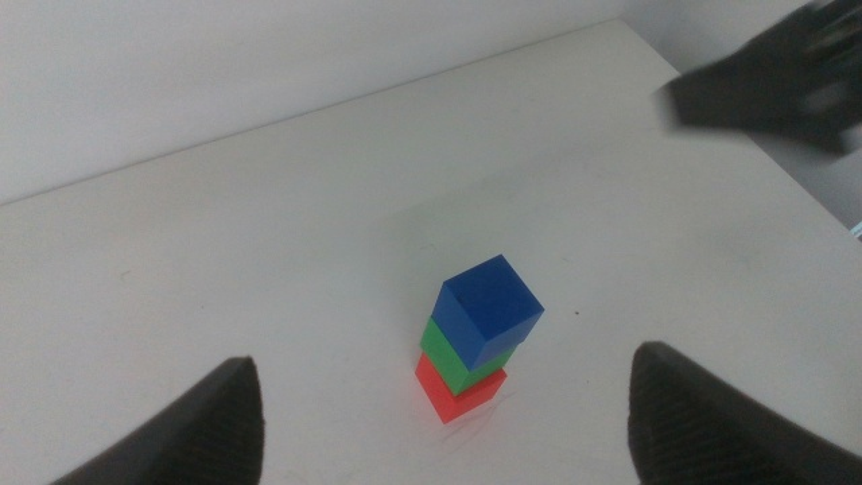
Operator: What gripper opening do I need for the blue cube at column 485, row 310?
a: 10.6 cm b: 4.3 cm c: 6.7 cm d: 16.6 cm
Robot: c
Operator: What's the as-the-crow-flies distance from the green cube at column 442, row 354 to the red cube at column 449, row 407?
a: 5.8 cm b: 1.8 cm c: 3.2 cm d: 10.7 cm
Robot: a
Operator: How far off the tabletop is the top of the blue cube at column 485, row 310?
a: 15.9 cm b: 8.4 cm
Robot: a
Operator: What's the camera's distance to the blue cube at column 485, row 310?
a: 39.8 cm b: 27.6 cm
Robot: a
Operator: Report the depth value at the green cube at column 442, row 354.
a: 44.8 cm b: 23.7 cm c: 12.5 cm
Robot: a
